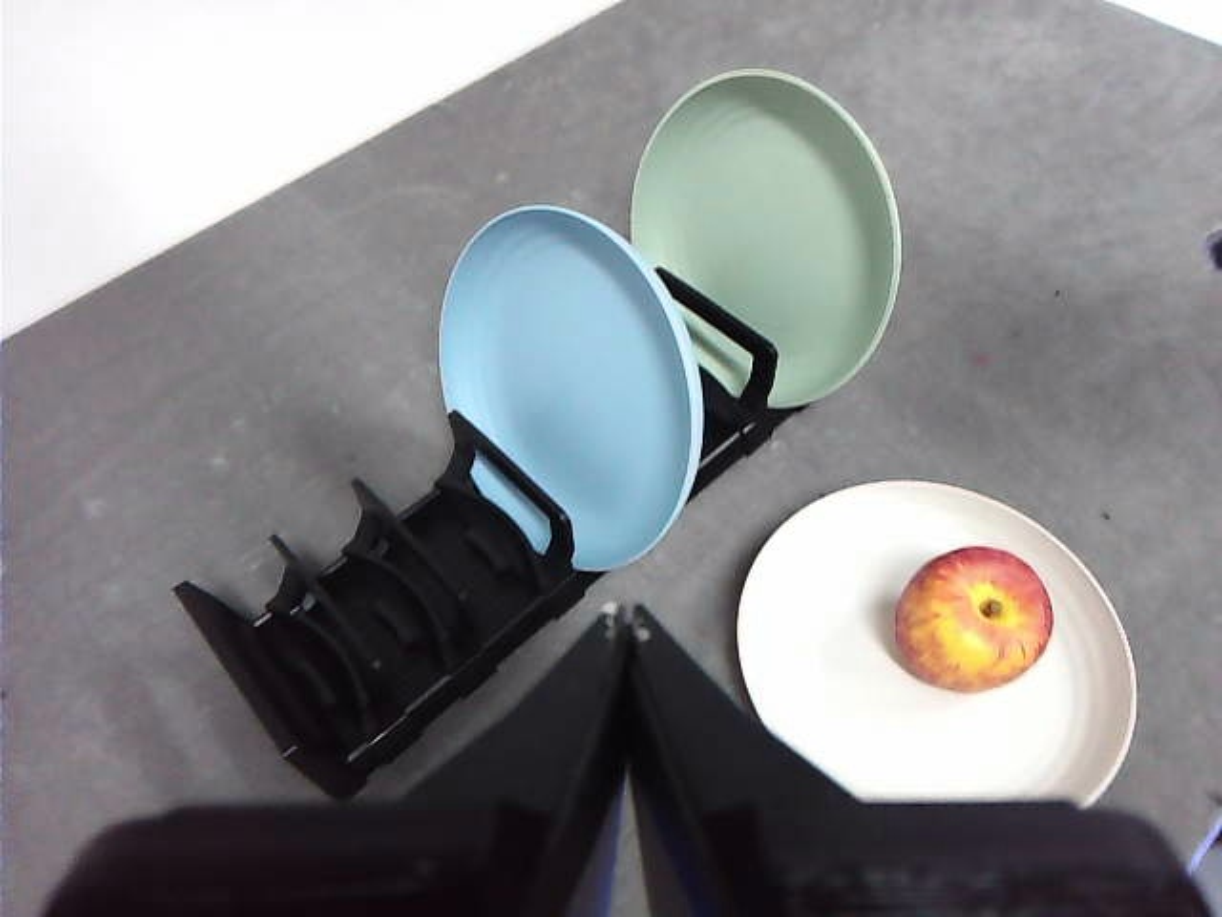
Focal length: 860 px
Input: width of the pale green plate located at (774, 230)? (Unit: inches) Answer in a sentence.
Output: The pale green plate located at (774, 230) measures 7.5 in across.
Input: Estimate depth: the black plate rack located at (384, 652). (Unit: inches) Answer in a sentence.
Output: From where the picture was taken, the black plate rack located at (384, 652) is about 19.1 in away.
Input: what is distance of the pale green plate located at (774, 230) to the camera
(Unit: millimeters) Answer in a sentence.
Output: The camera sees the pale green plate located at (774, 230) at a depth of 534 mm.
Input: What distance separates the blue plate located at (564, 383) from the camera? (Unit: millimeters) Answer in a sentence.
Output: In this image, the depth of the blue plate located at (564, 383) is roughly 499 mm.
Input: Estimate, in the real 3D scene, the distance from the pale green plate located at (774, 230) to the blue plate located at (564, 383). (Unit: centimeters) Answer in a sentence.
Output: The vector from the pale green plate located at (774, 230) to the blue plate located at (564, 383) has a length of 16.4 cm.
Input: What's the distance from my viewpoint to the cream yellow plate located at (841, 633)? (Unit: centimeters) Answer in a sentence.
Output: The z-distance from the camera to the cream yellow plate located at (841, 633) is 49.4 cm.
